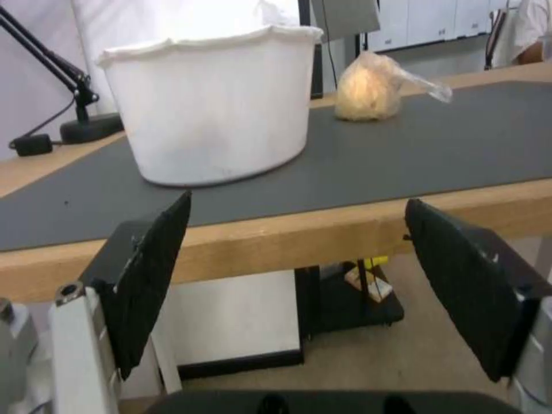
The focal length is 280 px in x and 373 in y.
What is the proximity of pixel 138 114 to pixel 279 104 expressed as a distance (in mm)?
121

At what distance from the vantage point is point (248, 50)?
0.216m

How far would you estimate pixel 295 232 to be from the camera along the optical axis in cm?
18.4

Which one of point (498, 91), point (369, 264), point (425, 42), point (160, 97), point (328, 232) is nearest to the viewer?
point (328, 232)

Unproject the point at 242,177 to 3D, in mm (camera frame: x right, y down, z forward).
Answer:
(-31, -22, 258)

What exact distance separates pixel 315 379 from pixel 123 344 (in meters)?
1.070

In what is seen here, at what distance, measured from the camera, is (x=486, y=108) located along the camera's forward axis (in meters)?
0.385

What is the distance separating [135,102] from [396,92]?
13.27 inches

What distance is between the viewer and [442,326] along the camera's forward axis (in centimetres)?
115.4

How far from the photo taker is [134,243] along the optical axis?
95mm

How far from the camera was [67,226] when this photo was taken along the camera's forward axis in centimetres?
22.1

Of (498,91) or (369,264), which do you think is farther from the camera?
(369,264)

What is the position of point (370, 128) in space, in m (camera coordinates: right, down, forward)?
(0.123, -0.079, 0.364)

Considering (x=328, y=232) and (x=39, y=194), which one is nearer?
(x=328, y=232)

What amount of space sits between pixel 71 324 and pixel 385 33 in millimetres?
3084

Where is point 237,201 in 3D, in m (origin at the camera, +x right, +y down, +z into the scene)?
(-0.031, -0.004, 0.225)

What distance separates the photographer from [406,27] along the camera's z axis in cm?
264.0

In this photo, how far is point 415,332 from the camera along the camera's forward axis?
114.8cm

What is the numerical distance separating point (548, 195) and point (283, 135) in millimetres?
199

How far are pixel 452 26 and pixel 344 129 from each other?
3060mm

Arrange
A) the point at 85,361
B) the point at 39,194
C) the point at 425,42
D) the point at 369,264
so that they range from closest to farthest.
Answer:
the point at 85,361 → the point at 39,194 → the point at 369,264 → the point at 425,42

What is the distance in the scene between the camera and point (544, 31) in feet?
5.431

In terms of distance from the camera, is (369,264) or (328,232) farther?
(369,264)
